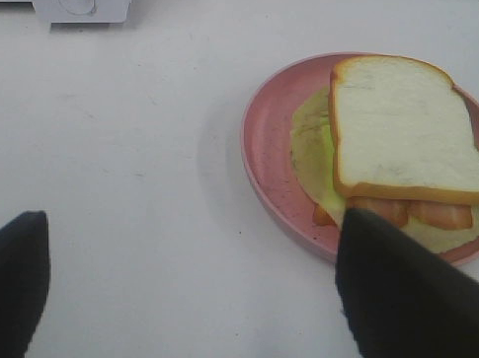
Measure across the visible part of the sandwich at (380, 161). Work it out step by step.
True size ≈ 13.4 cm
Edges: (306, 193), (470, 123)
Size in pixels = √((470 − 306)² + (193 − 123)²) = 178 px
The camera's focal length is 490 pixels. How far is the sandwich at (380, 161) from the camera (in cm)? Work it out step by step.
Depth = focal length × true size / size in pixels = 490 × 13.4 / 178 = 36.9 cm
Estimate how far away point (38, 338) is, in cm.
34.1
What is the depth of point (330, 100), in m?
0.404
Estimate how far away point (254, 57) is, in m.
0.508
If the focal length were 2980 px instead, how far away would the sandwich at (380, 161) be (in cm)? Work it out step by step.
Depth = focal length × true size / size in pixels = 2980 × 13.4 / 178 = 224.3 cm
